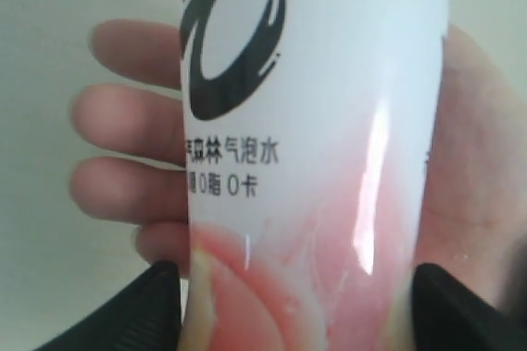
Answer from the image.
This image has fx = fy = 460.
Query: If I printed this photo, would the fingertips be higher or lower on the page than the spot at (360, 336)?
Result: higher
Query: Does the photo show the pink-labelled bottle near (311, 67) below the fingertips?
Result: no
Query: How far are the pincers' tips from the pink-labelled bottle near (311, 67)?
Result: 0.062 m
